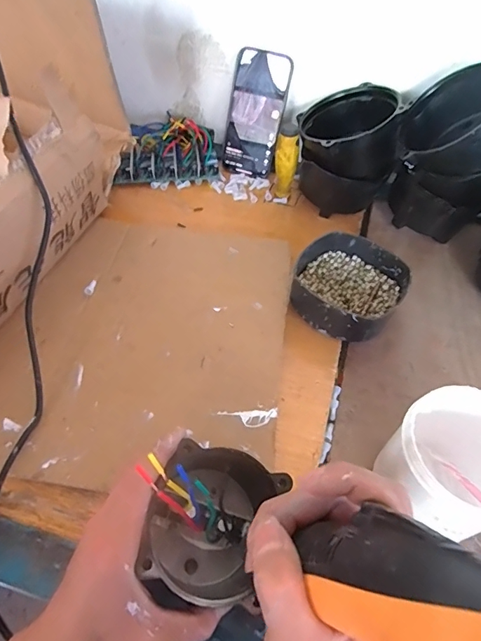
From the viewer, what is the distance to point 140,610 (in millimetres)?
262

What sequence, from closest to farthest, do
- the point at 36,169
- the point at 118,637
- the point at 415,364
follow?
1. the point at 118,637
2. the point at 36,169
3. the point at 415,364

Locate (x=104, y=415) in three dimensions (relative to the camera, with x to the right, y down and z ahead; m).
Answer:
(-0.127, 0.089, 0.398)

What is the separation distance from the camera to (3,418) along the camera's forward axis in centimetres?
39.3

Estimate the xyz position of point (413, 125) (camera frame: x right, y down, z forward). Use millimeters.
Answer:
(222, -251, 545)

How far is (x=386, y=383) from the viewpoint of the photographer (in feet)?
1.508

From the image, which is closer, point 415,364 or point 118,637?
point 118,637

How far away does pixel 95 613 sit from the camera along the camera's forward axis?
0.256 m

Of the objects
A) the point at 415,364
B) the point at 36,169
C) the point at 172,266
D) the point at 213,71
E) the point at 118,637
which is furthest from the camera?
the point at 213,71

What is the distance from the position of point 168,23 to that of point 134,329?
45.3cm

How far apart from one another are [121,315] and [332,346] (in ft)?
0.776

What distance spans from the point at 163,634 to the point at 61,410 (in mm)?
211

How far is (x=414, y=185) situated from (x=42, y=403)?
0.494m

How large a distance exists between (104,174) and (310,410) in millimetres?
395

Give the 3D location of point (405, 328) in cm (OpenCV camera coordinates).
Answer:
(19.6, 1.0, 50.3)

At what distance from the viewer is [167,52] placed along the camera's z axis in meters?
0.634

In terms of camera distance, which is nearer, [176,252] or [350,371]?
[350,371]

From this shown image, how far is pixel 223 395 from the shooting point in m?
0.411

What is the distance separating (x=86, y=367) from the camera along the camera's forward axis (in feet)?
1.408

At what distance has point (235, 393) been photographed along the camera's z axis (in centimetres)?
41.1

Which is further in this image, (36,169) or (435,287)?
(435,287)

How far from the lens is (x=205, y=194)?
632mm

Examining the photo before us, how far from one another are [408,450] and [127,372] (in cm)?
27.0
